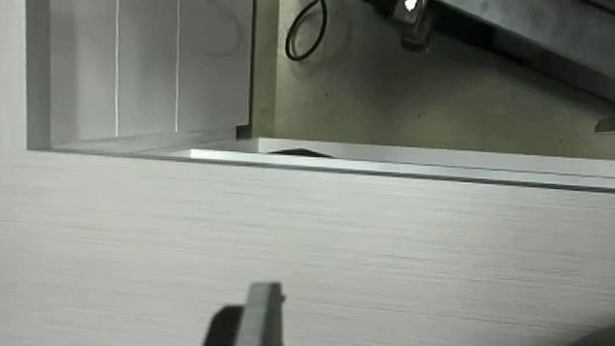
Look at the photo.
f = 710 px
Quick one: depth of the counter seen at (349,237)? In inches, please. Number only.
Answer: 23.5
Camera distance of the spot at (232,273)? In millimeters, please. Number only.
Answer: 624
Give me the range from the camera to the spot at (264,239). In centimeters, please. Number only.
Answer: 61.5
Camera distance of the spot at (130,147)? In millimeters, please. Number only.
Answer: 909
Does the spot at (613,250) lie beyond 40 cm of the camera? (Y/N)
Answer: Y
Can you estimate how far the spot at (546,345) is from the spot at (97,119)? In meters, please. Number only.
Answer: 0.547
